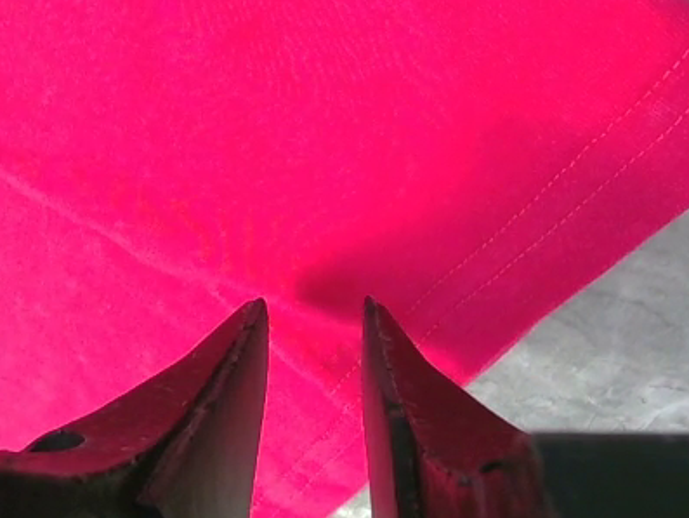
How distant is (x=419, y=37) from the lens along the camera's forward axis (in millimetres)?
129

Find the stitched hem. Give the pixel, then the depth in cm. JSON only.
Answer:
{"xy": [584, 185], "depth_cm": 13.9}

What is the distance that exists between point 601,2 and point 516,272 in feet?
0.200

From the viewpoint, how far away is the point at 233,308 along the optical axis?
0.600 feet

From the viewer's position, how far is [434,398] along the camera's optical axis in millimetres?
92

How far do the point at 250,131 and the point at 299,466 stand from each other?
11.7cm

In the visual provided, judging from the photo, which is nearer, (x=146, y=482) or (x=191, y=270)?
(x=146, y=482)

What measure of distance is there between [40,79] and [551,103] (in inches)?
4.51

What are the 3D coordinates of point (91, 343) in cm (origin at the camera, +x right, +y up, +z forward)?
(-7.7, -2.6, 20.8)

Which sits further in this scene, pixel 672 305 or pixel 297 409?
pixel 297 409

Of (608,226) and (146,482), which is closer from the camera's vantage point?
(146,482)

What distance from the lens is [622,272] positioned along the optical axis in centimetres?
15.1

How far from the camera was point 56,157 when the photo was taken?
0.169 meters

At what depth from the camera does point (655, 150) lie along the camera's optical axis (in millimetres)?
131

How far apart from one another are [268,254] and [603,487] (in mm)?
142

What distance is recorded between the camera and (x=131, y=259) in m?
0.182

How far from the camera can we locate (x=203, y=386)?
0.096 meters

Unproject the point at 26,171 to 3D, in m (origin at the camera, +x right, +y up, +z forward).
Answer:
(-0.081, 0.022, 0.172)
